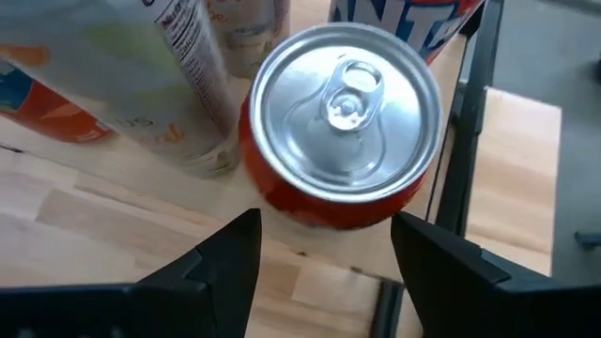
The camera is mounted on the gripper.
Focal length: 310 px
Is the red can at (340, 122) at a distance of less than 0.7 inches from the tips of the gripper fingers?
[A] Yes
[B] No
[B]
